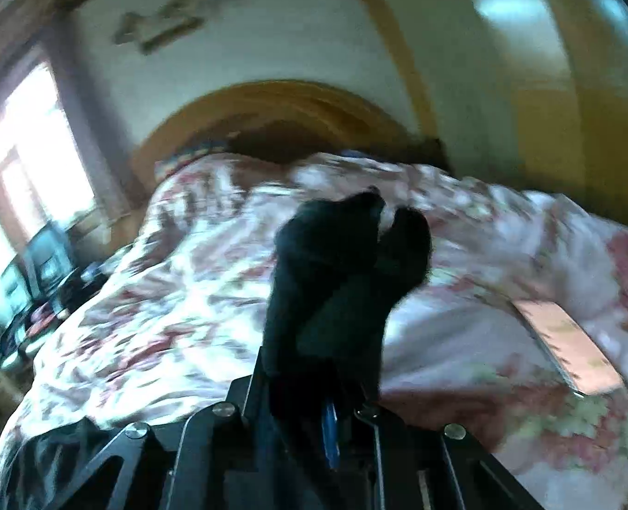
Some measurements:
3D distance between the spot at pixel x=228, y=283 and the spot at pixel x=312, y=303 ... 19.1 in
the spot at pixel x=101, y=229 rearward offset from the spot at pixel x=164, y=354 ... 47.5 in
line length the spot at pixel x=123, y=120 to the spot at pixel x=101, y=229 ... 31.4 in
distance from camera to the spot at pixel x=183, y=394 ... 13.3 in
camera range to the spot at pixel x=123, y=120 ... 57.0 in
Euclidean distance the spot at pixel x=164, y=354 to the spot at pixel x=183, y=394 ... 5.8 in
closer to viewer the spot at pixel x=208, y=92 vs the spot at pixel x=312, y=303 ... the spot at pixel x=312, y=303
